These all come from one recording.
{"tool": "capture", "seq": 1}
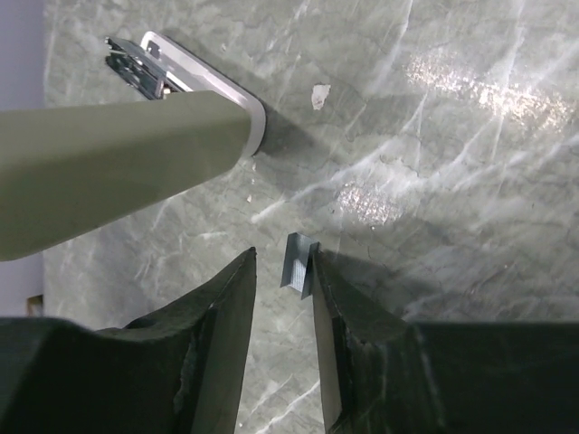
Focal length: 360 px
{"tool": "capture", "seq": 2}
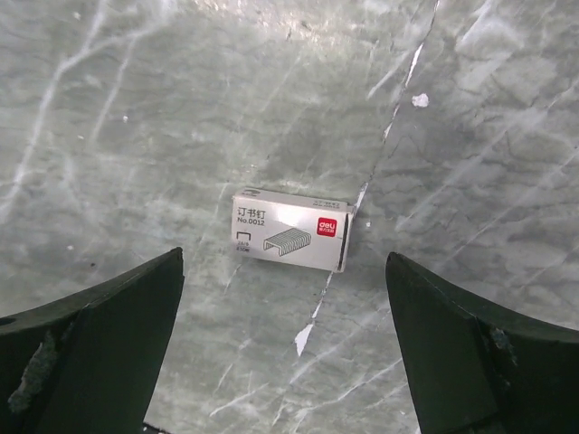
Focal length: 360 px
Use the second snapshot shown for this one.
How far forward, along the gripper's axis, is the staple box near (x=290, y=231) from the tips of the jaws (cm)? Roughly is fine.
2 centimetres
